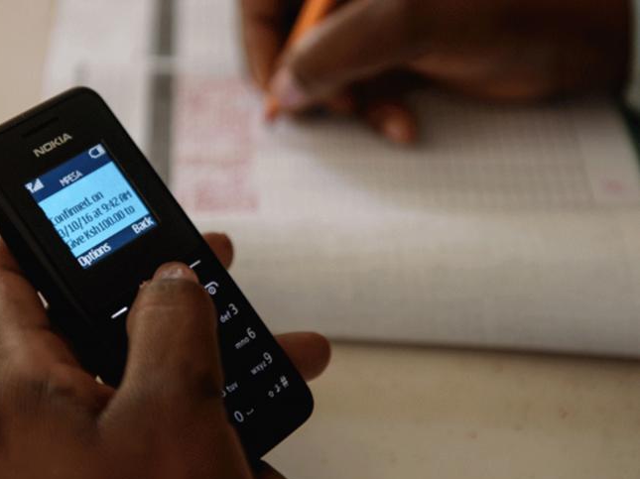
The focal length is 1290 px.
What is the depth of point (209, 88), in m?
0.465
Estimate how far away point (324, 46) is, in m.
0.441
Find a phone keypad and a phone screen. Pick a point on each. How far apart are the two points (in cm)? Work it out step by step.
Phone keypad: pixel (243, 348), depth ≈ 34.1 cm
Phone screen: pixel (91, 205), depth ≈ 34.1 cm
Difference across the image ≈ 5.5 cm
Depth difference = 34.1 - 34.1 = 0.0 cm
Total distance = √(difference across the image² + depth difference²) = √(5.5² + 0.0²) = 5.5 cm
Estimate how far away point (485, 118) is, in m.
0.458
